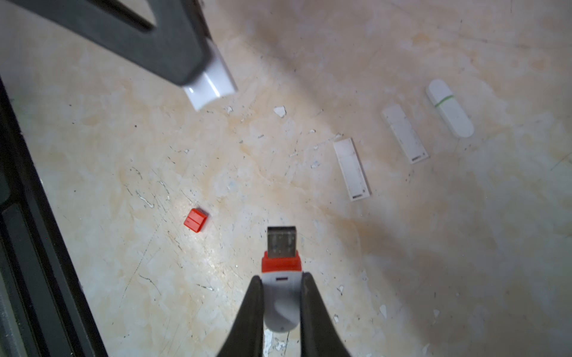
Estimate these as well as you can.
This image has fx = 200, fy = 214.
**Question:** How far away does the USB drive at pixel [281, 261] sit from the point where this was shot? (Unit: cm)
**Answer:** approximately 9.2 cm

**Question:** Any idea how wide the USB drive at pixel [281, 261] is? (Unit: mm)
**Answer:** approximately 18 mm

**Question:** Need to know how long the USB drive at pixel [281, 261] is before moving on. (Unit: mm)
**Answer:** approximately 50 mm

